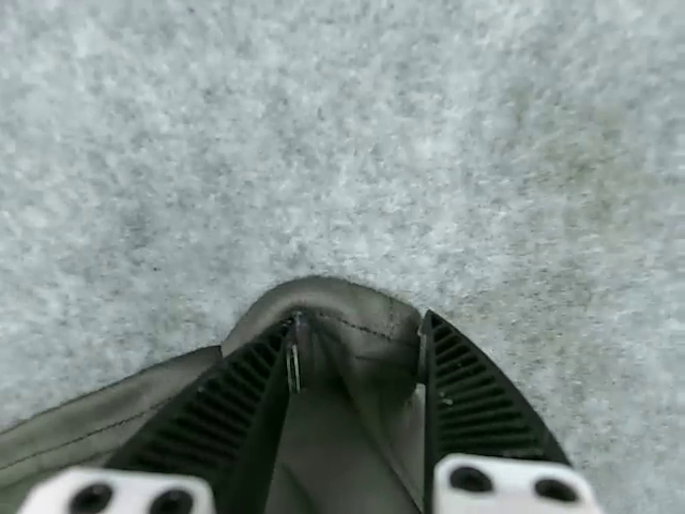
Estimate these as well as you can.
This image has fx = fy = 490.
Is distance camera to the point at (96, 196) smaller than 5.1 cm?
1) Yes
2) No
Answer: 2
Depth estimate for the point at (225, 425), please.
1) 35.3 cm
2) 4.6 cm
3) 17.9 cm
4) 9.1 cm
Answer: 4
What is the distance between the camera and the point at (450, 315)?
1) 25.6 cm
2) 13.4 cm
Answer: 2
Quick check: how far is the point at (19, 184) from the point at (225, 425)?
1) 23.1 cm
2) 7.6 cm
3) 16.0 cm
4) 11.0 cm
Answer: 2
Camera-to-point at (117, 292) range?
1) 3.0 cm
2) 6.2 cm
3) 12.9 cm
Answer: 3
